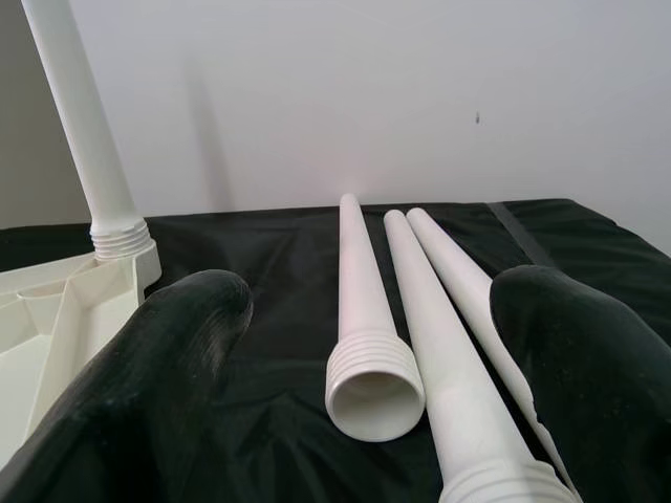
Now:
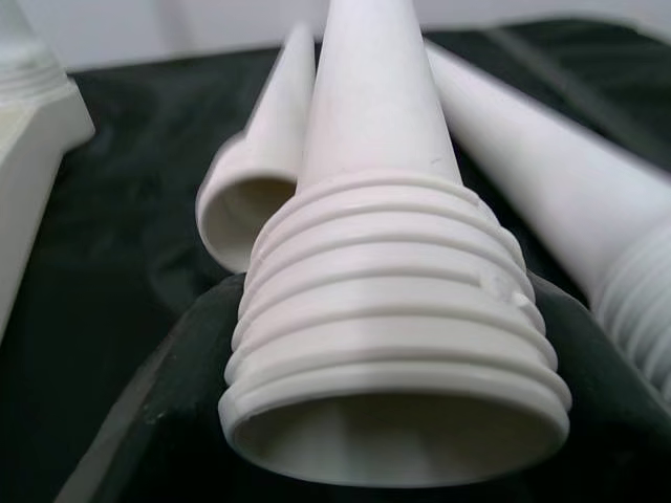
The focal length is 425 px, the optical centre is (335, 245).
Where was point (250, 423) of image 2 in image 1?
on the gripper
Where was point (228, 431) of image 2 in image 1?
on the gripper
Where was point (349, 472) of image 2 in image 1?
out of view
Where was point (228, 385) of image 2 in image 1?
out of view
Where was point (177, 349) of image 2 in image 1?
on the gripper
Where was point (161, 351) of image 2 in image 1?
on the gripper
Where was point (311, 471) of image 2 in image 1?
out of view
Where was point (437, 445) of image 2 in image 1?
out of view
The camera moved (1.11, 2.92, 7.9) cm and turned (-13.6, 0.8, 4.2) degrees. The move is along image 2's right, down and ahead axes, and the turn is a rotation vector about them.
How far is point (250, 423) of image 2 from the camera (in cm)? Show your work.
Match in image 1: it moves with the camera, so can't triangulate
Depth by eye ~ 6.0 cm
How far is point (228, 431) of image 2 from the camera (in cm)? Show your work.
Match in image 1: it moves with the camera, so can't triangulate
Depth by eye ~ 5.6 cm
